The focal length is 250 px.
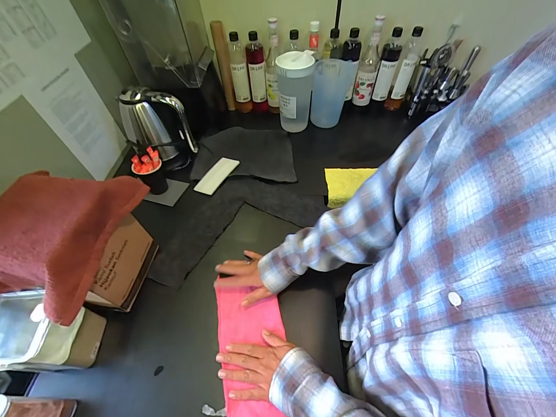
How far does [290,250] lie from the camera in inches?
20.07

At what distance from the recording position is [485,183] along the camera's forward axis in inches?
8.17

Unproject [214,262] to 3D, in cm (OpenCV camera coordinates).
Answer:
(-15.9, 13.7, 62.3)

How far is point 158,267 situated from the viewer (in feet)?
2.012

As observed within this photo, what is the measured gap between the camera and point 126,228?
0.529 metres

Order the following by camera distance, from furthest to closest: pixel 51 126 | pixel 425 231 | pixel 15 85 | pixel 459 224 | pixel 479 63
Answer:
pixel 479 63
pixel 51 126
pixel 15 85
pixel 425 231
pixel 459 224

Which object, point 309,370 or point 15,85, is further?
point 15,85

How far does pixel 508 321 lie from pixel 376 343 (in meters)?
0.221

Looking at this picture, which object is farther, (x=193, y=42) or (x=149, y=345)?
(x=193, y=42)

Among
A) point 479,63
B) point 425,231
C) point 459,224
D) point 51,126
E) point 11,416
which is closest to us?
point 459,224

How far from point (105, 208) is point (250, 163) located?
445mm

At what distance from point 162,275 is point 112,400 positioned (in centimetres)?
24.0

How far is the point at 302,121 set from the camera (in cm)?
95.8

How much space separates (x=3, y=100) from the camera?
0.501 m

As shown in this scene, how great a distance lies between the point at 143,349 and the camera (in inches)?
20.11

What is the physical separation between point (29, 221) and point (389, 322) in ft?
1.863

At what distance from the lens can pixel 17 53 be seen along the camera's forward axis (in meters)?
0.524

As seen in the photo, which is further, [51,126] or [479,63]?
[479,63]

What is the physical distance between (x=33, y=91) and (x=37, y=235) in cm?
38.0

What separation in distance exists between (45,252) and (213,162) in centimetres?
52.8

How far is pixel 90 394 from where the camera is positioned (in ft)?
1.563

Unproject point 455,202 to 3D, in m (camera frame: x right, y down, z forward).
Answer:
(0.168, -0.006, 0.233)

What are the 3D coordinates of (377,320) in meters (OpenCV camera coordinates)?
(0.146, 0.162, 0.358)
